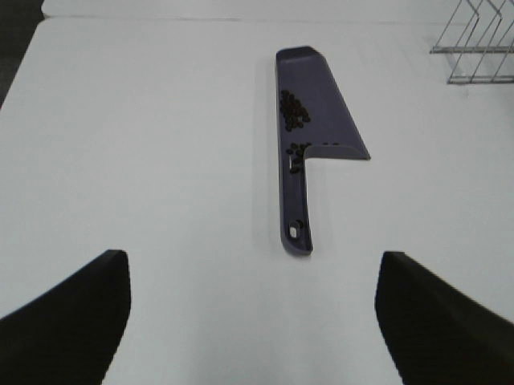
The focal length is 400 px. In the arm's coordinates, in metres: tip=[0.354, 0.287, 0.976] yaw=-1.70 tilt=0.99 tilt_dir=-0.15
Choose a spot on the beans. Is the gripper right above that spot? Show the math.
Beans: pixel (294, 111)
Spot straight below the gripper: below the image
Gap right in the image: about 0.057 m
Gap up in the image: about 0.277 m
Image right, in the arm's axes = (cos(yaw), sin(yaw)) = (cos(-1.70), sin(-1.70)) = (-0.129, -0.992)
Image up, in the arm's axes = (-sin(yaw), cos(yaw)) = (0.992, -0.129)
Move = gap right * image right + gap up * image up = 0.057 * (-0.129, -0.992) + 0.277 * (0.992, -0.129) = (0.267, -0.092) m
Target = tip + move = (0.354, 0.287) + (0.267, -0.092) = (0.621, 0.195) m
Distance to move = sqrt(0.267^2 + (-0.092)^2) = 0.282 m
Lined up (within 0.02 m)? 0.282 >= 0.02, so no
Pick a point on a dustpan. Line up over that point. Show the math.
Dustpan: pixel (316, 96)
Spot straight below the gripper: below the image
Gap right in the image: about 0.085 m
Gap up in the image: about 0.305 m
Image right, in the arm's axes = (cos(yaw), sin(yaw)) = (cos(-1.70), sin(-1.70)) = (-0.129, -0.992)
Image up, in the arm's axes = (-sin(yaw), cos(yaw)) = (0.992, -0.129)
Move = gap right * image right + gap up * image up = 0.085 * (-0.129, -0.992) + 0.305 * (0.992, -0.129) = (0.292, -0.124) m
Target = tip + move = (0.354, 0.287) + (0.292, -0.124) = (0.646, 0.163) m
Distance to move = sqrt(0.292^2 + (-0.124)^2) = 0.317 m
Lined up already (within 0.02 m)? 0.317 >= 0.02, so no
